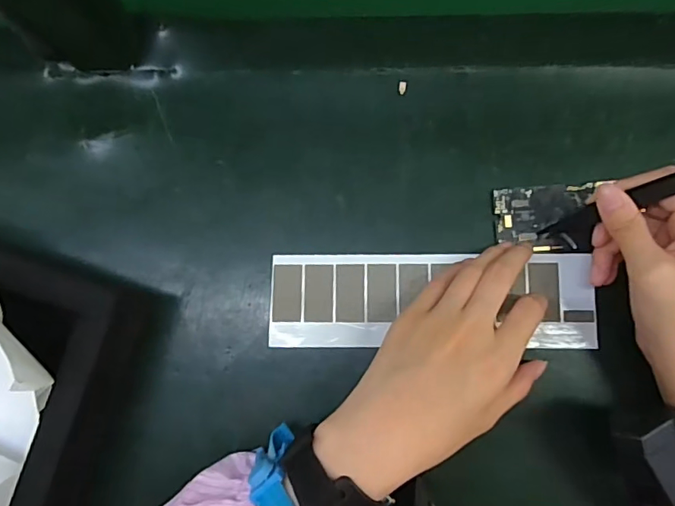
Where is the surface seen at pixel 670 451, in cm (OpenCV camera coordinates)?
(17.6, 10.5, 25.9)

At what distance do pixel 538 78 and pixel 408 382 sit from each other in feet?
0.77

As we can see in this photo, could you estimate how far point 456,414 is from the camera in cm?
27.0

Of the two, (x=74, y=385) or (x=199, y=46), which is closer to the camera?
(x=74, y=385)

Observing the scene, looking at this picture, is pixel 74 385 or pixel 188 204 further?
pixel 188 204

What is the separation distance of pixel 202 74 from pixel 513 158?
0.767 ft

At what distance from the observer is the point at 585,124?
35.2 cm

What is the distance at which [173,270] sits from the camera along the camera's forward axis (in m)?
0.36

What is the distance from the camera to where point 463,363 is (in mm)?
276

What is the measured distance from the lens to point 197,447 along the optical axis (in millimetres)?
349

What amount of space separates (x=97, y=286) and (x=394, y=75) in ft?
0.81

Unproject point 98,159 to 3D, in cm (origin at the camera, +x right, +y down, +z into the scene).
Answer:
(-17.8, -6.9, 38.0)

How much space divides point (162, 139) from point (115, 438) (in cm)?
21.6

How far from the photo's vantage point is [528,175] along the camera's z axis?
347mm

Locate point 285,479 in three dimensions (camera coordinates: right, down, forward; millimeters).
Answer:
(-28, 123, 273)

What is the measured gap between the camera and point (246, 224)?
0.36 m

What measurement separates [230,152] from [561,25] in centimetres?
25.2

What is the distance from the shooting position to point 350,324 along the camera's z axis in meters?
0.34

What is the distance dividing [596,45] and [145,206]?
0.34 m

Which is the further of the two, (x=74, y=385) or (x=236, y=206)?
(x=236, y=206)

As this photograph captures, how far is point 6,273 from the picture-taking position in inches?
12.56
